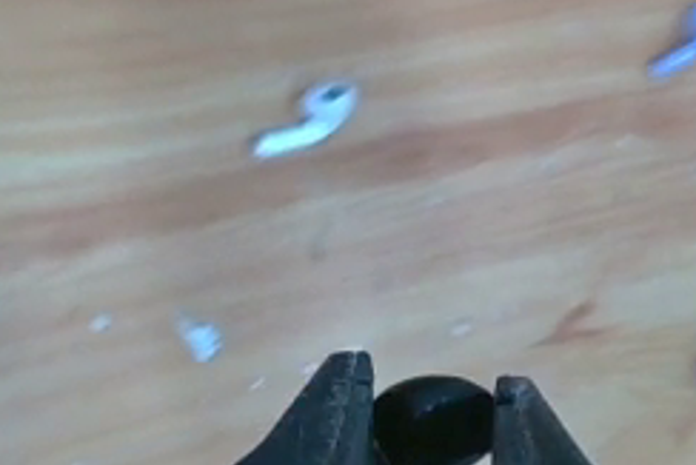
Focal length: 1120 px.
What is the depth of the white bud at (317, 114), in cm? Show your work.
Actual span ≈ 3.3 cm
Opposite edges: (267, 159), (351, 86)
Apparent span = √((351 − 267)² + (159 − 86)²) = 111 px
Distance from the camera = focal length × actual span ÷ apparent span = 1120 × 3.3 ÷ 111 = 33.3 cm
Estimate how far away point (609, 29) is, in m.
0.364
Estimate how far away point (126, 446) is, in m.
0.313
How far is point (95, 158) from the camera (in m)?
0.313
